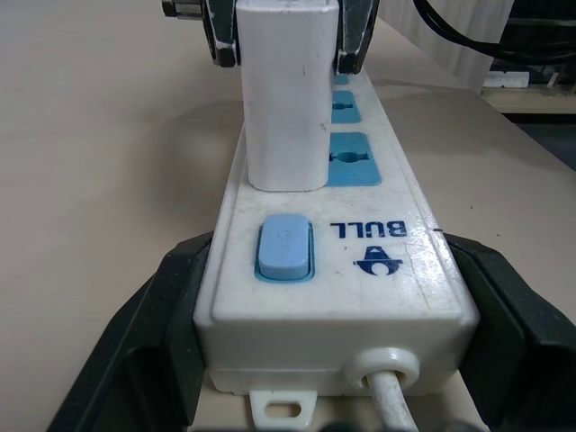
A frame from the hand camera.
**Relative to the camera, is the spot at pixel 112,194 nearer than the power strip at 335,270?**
No.

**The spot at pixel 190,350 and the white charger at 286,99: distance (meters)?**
It comes to 0.058 meters.

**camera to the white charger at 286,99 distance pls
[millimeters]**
I'd say 81 millimeters.

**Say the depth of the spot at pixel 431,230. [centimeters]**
It's 8.6 centimeters away.

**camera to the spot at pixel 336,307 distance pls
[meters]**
Approximately 0.070 meters.

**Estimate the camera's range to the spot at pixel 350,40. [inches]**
I'd estimate 3.1 inches.

